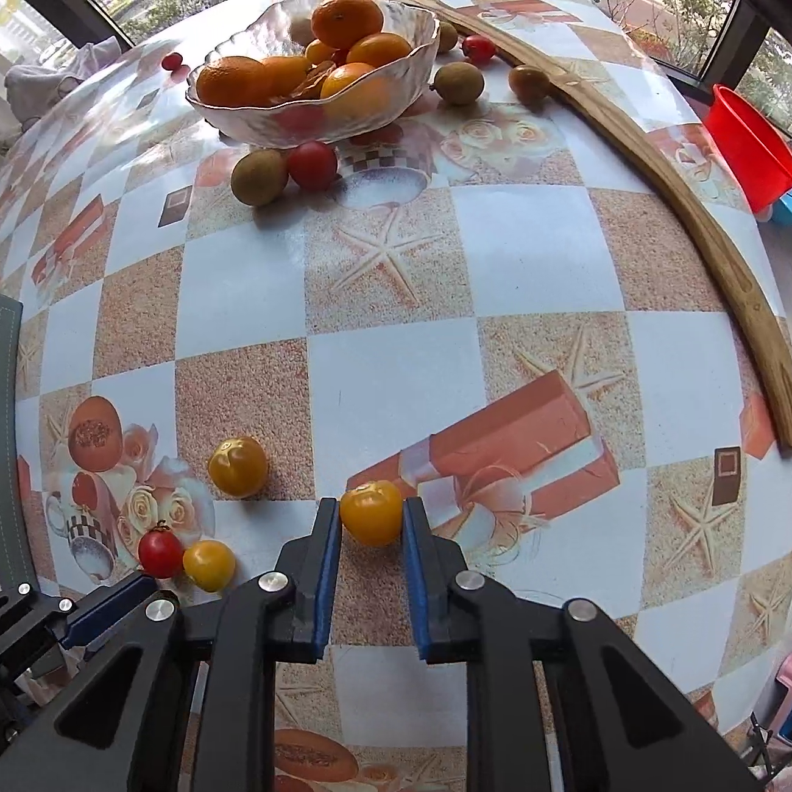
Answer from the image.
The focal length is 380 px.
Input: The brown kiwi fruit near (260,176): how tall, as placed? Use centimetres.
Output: 2.5 centimetres.
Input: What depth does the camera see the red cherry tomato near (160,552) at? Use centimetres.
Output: 13.8 centimetres.
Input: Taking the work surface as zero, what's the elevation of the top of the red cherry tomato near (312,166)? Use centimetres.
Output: 1.9 centimetres.
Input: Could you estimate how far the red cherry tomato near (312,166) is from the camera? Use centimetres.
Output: 13.6 centimetres.
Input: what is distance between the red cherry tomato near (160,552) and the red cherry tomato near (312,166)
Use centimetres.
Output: 18.1 centimetres.
